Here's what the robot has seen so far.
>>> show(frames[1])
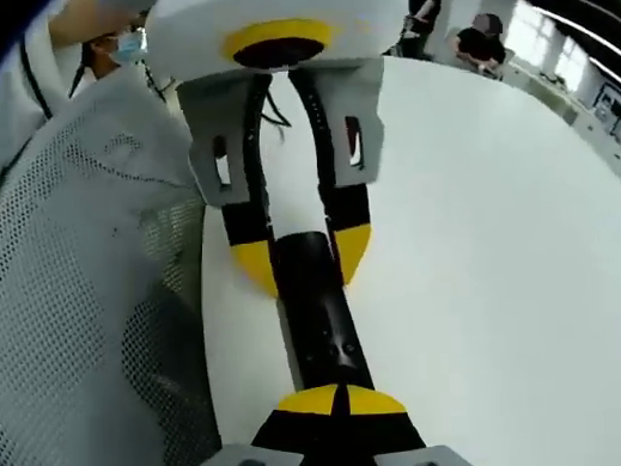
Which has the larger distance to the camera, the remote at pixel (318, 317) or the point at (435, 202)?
The point at (435, 202)
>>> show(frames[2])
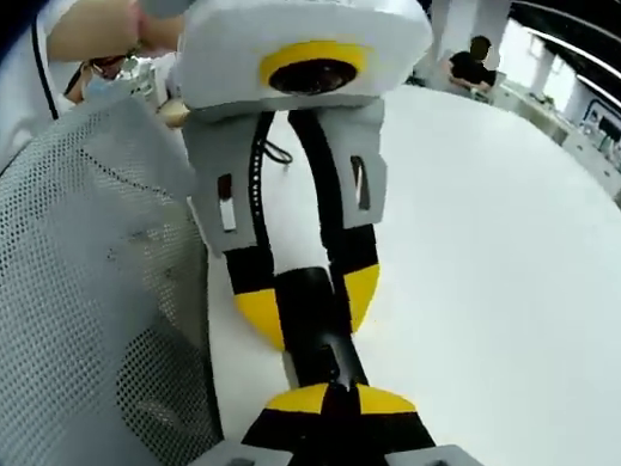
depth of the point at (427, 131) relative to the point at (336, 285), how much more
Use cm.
About 25.1 centimeters
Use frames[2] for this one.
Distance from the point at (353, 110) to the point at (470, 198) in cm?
About 23.5 centimeters
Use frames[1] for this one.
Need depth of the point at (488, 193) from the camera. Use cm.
About 22.5 centimeters
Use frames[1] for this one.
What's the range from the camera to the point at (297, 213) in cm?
About 20.8 centimeters
